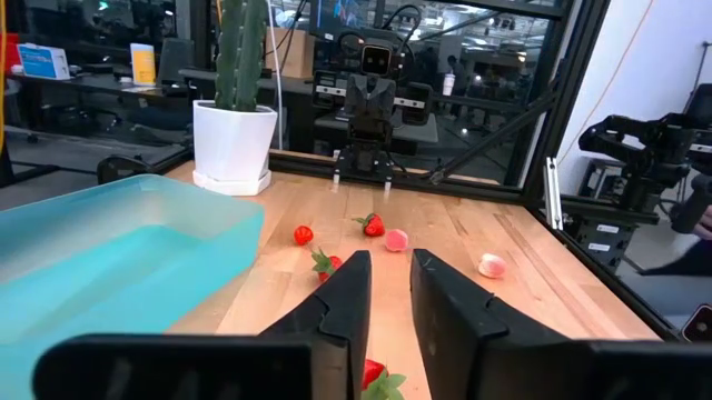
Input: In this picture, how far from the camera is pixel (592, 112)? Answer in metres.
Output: Depth: 2.785 m.
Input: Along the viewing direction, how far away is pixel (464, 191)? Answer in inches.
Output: Close to 30.2 in.
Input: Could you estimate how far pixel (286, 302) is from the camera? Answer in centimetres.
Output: 37.1 cm.
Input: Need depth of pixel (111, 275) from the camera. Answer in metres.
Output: I'd estimate 0.370 m.
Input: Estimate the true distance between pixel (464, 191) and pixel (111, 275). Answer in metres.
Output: The distance is about 0.631 m.
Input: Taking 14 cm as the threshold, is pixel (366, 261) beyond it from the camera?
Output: No
